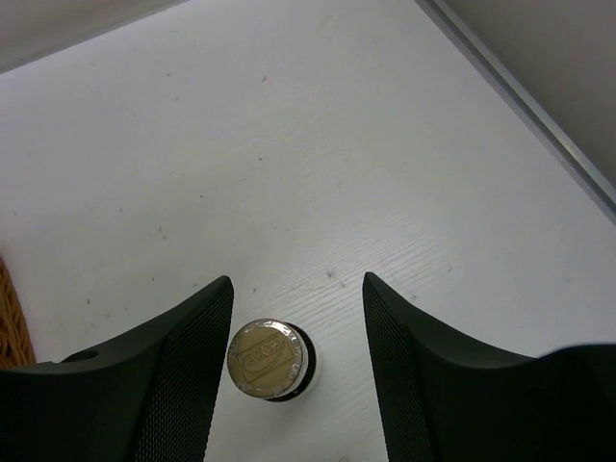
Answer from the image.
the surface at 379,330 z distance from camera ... 0.113 m
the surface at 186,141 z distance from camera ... 0.347 m
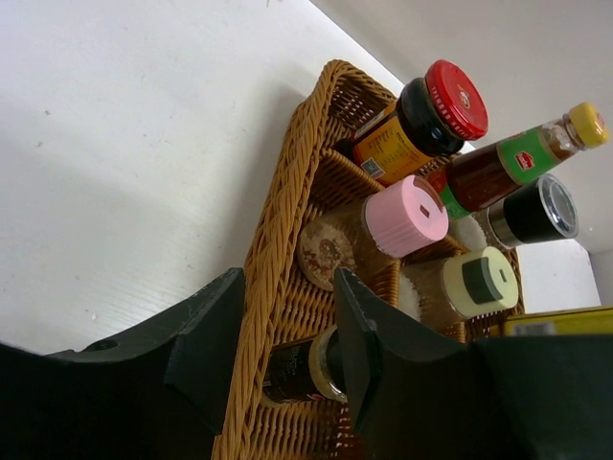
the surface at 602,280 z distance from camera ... 0.797 m
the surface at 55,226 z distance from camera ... 0.217 m
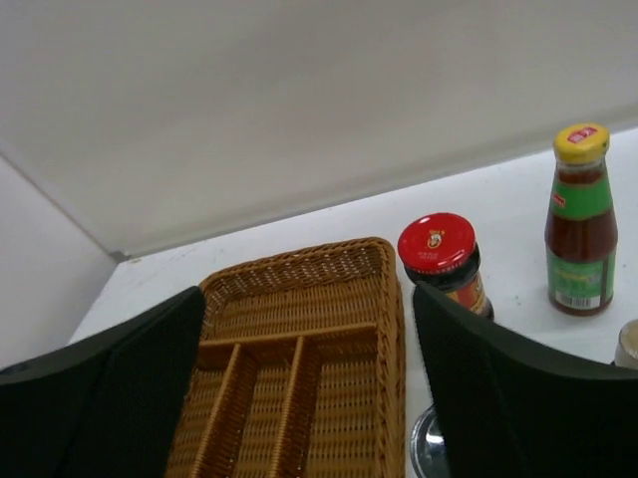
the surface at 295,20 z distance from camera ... 0.491 m
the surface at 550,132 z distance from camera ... 0.556 m
